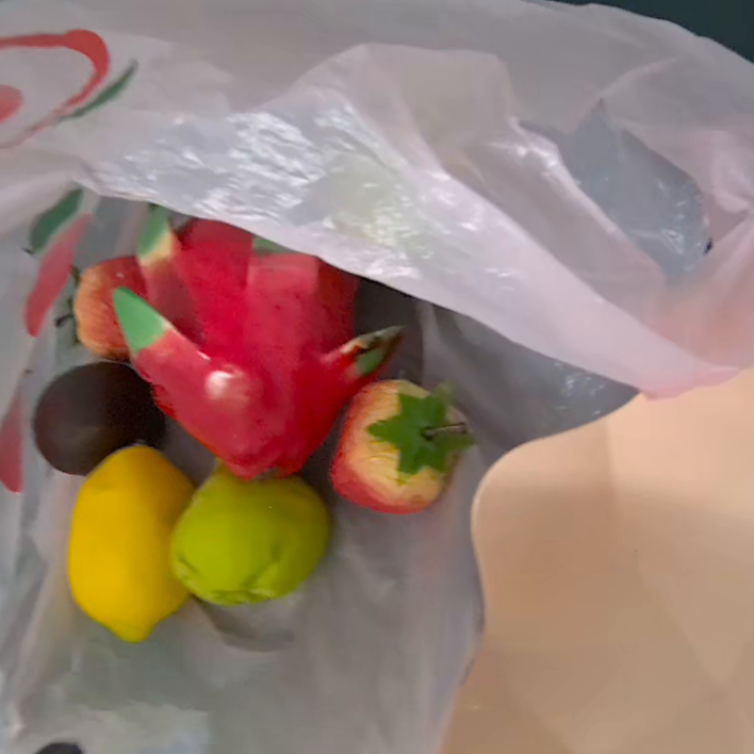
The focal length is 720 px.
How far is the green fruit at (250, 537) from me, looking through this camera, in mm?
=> Roughly 302 millimeters from the viewpoint.
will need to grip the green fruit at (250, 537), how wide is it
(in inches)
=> That'd be about 2.6 inches.
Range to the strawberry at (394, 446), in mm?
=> The strawberry at (394, 446) sits about 280 millimeters away.
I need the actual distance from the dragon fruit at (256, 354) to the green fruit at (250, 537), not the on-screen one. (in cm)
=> It comes to 7.4 centimeters.
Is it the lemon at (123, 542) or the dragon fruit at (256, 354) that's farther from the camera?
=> The lemon is further.
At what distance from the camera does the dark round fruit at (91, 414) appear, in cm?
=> Roughly 36.5 centimeters from the viewpoint.
